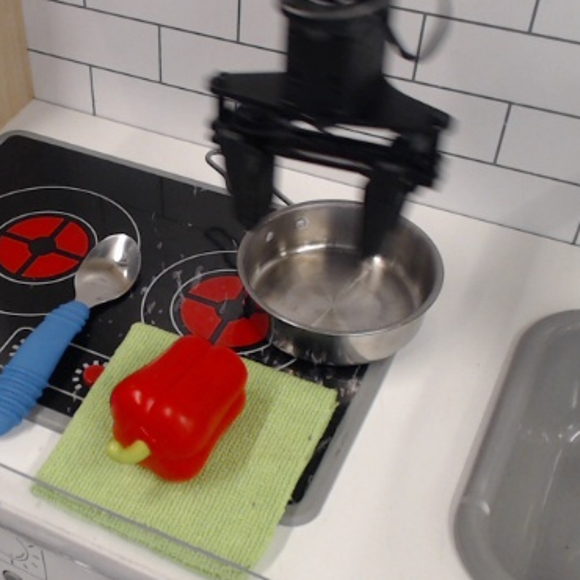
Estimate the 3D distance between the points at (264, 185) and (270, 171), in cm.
0.8
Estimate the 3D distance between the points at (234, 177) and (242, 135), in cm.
2.2
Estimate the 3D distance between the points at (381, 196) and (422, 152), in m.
0.023
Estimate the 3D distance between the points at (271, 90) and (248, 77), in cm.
1.4
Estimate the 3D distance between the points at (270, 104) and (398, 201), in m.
0.065
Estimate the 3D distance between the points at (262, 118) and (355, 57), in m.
0.062
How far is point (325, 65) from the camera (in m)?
0.364
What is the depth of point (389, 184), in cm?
38.1
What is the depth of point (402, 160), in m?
0.377
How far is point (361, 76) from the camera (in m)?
0.374
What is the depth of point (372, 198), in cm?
38.9
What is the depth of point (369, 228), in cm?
40.1
